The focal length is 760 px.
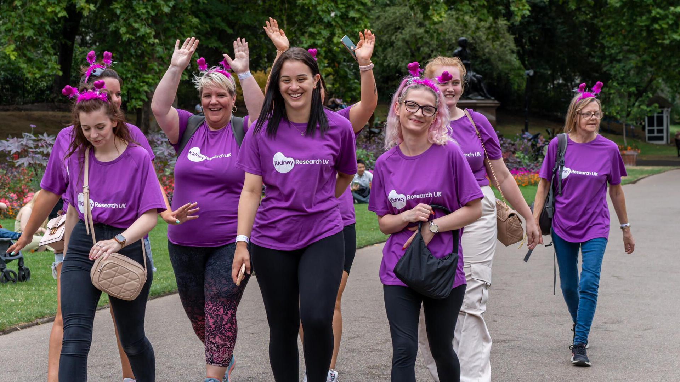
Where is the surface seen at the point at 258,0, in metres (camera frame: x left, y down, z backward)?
(2.55, -5.97, -23.88)

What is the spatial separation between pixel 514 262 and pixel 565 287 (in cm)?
405

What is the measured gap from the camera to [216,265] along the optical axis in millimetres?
4160

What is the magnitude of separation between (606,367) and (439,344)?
6.55 ft

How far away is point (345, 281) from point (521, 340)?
1743 millimetres

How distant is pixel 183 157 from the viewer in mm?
4230

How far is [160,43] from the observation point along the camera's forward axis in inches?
785

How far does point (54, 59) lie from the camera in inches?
766

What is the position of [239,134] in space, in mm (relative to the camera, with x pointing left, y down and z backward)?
(561, -316, -4270)

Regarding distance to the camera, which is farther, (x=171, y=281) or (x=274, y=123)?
(x=171, y=281)

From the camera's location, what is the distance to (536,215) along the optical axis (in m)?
5.52

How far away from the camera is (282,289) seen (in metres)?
3.59

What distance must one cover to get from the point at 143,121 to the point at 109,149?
19.3 metres

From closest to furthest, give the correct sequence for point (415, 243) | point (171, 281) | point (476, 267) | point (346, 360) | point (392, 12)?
point (415, 243) → point (476, 267) → point (346, 360) → point (171, 281) → point (392, 12)

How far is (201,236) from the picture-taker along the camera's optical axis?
13.6 feet

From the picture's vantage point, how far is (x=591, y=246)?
5246 mm

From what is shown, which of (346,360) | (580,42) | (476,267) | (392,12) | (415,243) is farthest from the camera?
(580,42)

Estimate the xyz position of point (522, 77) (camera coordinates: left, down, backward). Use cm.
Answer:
(-1082, -674, -4538)

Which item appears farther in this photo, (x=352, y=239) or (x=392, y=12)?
(x=392, y=12)

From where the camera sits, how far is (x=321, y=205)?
3592 millimetres

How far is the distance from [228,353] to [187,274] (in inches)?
19.5

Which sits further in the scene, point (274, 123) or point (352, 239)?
point (352, 239)

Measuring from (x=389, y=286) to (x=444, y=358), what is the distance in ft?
1.38
